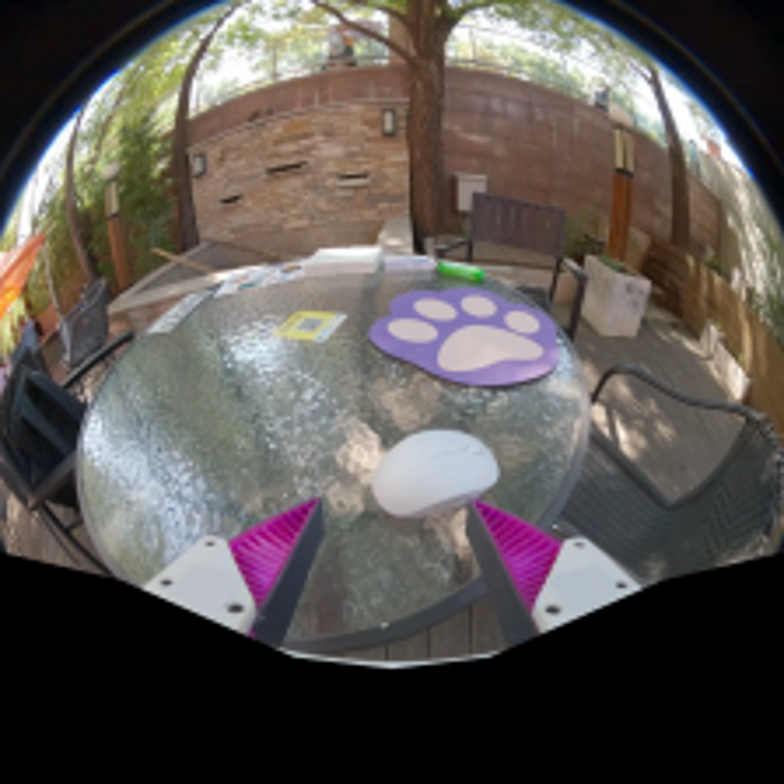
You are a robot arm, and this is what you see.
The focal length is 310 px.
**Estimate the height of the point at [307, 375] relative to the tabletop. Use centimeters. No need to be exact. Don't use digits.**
zero centimetres

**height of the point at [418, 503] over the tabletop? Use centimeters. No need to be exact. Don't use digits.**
two centimetres

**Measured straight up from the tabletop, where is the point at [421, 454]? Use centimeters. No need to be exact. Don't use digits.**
three centimetres

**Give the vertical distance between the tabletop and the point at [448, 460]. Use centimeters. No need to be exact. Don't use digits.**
three centimetres

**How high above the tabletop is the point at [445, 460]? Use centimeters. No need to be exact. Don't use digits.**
three centimetres

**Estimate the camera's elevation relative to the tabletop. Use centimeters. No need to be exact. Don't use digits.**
twenty-one centimetres

